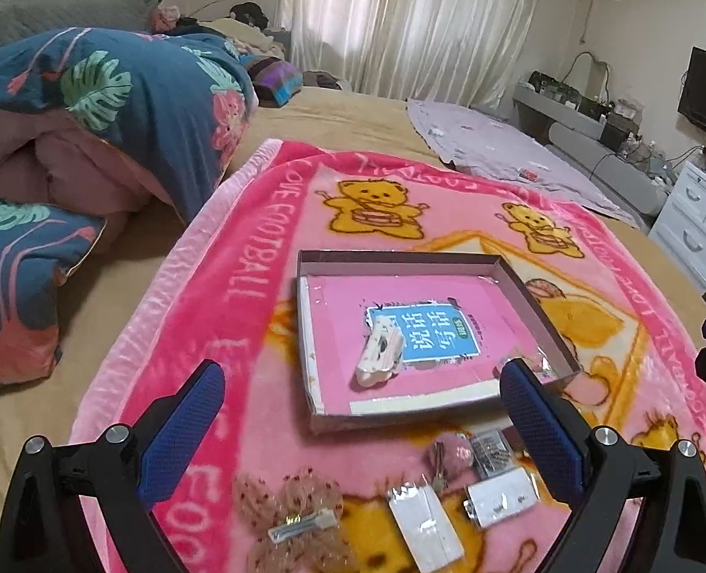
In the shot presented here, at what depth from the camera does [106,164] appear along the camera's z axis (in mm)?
349

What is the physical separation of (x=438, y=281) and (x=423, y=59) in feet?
8.439

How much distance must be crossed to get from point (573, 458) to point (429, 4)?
9.630ft

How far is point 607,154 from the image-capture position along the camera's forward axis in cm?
153.5

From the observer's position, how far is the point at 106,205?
383 mm

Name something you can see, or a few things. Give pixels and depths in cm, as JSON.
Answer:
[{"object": "shallow grey box", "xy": [536, 306], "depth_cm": 40.7}, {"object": "blue floral duvet", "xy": [102, 103], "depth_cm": 26.2}, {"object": "sheer bow clip", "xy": [298, 523], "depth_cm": 18.8}, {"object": "pink bear blanket", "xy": [262, 273], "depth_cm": 43.0}]

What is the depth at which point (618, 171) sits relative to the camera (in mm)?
1493

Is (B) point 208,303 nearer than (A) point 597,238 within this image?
Yes

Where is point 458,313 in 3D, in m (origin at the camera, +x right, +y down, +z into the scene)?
(0.135, 0.035, 0.420)

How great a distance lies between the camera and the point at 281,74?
44.99 inches

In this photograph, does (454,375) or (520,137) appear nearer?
(454,375)

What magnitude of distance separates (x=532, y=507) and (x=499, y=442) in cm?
7.6

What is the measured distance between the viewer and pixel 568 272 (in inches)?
21.71

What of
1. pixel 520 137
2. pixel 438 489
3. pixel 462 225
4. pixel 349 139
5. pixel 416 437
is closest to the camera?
pixel 438 489

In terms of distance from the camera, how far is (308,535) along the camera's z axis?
184 mm

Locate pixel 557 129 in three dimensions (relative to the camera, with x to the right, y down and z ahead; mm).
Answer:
(1530, -1162, 2010)

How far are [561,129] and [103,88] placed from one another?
8.747 ft

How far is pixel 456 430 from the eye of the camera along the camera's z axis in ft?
0.970
